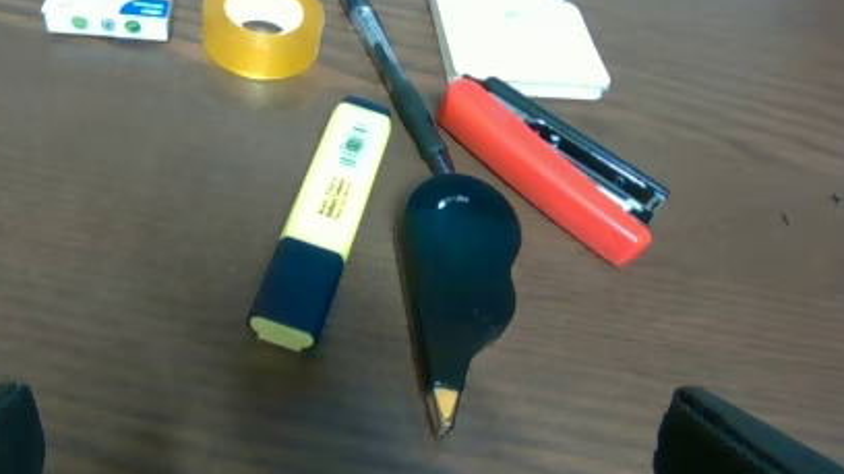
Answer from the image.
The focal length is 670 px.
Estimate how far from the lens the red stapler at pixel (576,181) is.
Approx. 27 centimeters.
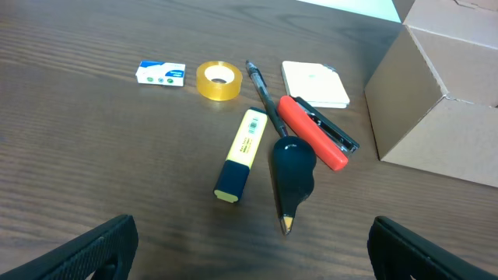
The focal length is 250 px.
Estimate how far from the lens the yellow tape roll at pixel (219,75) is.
Approx. 31 centimeters.
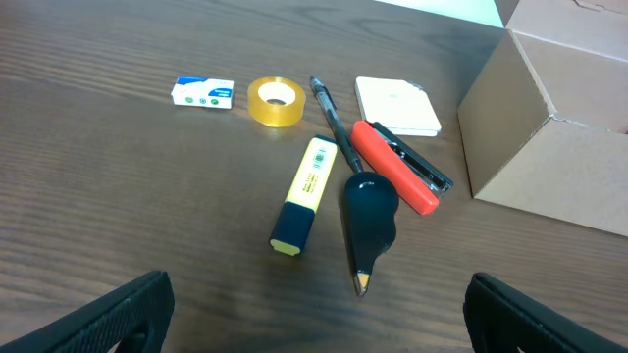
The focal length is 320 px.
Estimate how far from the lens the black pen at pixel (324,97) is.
Approx. 33 centimeters.
